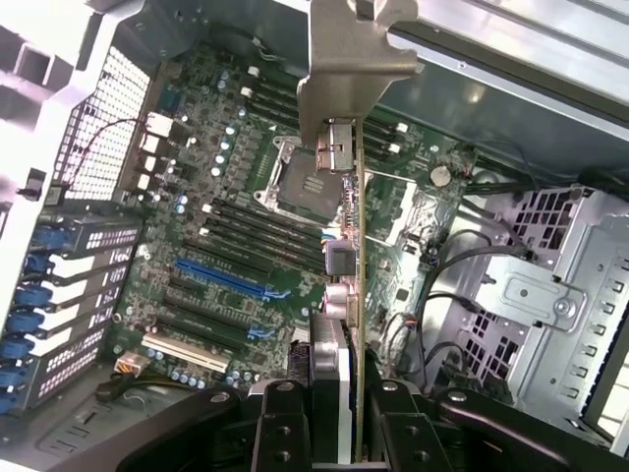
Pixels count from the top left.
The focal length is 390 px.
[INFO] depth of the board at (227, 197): 0.376m
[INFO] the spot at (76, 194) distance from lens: 0.284m
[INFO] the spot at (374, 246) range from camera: 0.383m
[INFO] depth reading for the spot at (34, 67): 0.344m
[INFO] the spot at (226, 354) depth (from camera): 0.386m
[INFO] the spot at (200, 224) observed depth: 0.377m
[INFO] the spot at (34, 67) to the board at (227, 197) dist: 0.205m
